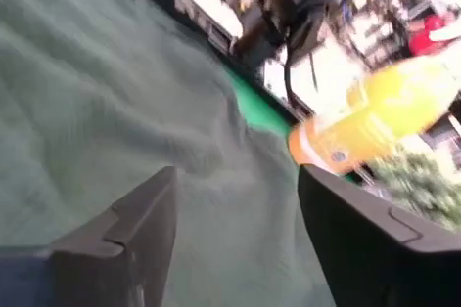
Operator: Where does the cloth near (63, 93) sit, left or right, with respect to the gripper?
Robot: left
Operator: What is the distance between the camera and the cloth near (63, 93) in inches?
Robot: 8.6 inches
